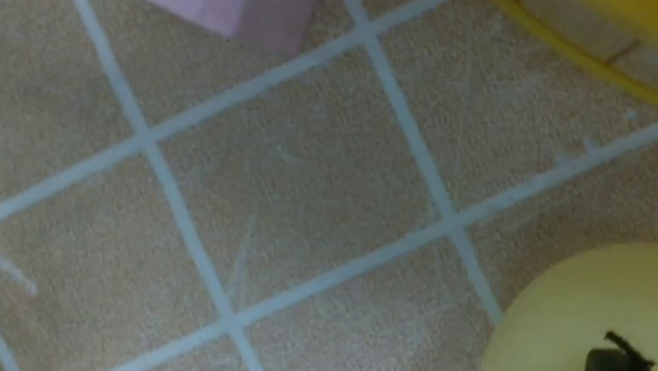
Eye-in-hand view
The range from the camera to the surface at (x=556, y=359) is 0.119 m.
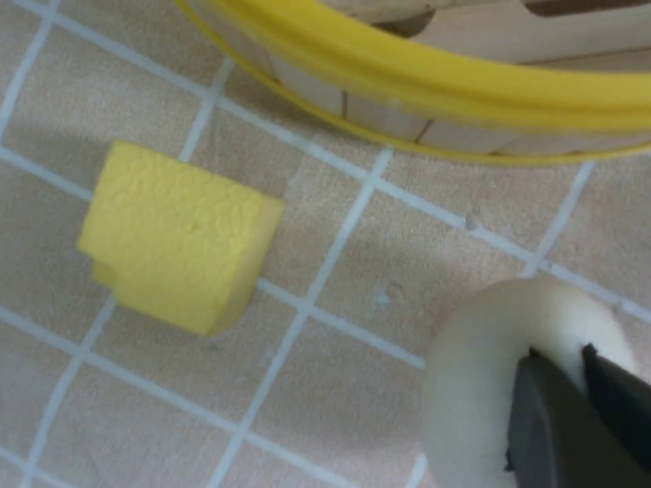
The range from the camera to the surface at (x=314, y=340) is 0.174 m.
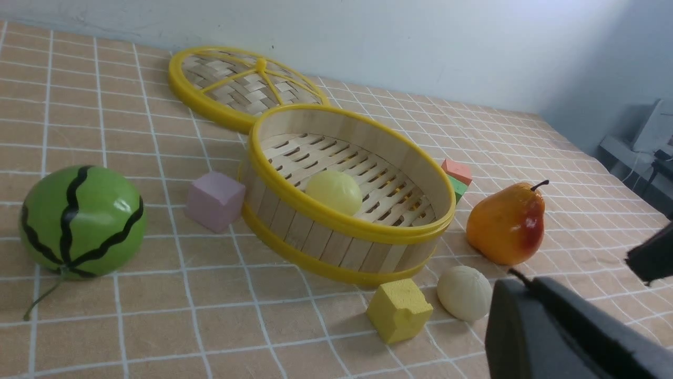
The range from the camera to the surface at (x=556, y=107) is 1.158 m.
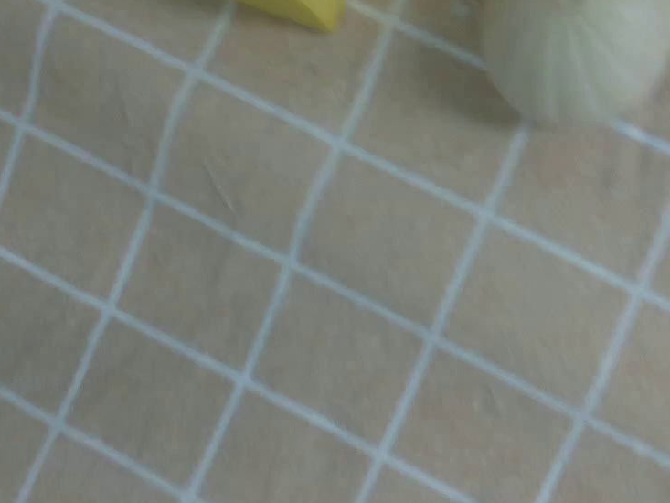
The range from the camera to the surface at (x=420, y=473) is 0.259 m.
